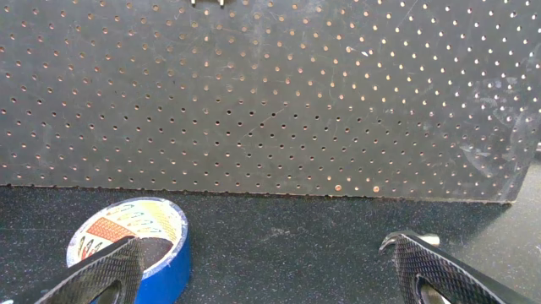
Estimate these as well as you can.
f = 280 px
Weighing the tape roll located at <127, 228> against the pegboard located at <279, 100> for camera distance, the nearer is the tape roll.
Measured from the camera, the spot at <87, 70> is 292 millimetres away.
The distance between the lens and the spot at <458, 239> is 317 millimetres.
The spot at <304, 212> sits 335 millimetres from the camera.
